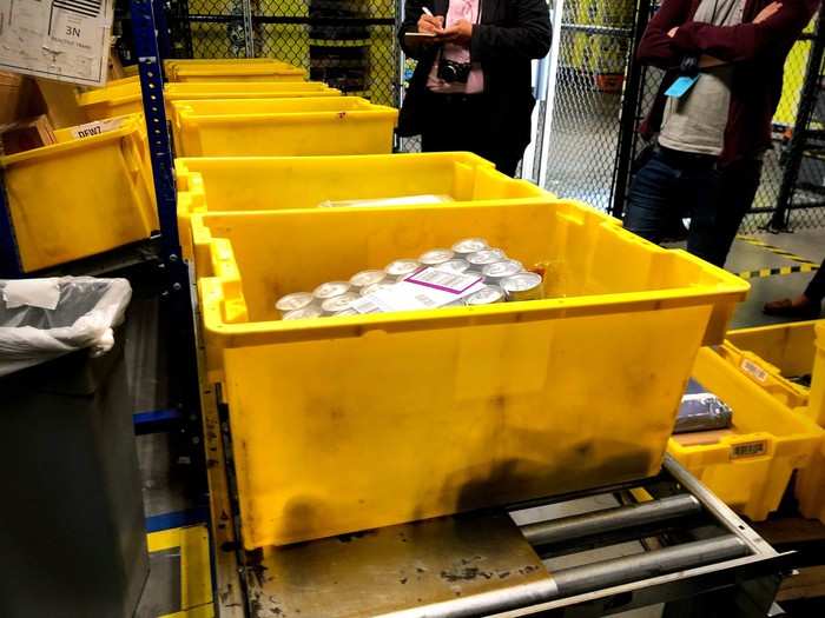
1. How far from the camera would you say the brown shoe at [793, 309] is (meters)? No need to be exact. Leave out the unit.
3.3
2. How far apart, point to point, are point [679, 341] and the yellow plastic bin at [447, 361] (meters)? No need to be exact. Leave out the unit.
0.3
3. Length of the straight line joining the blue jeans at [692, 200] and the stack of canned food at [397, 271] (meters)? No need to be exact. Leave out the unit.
1.4
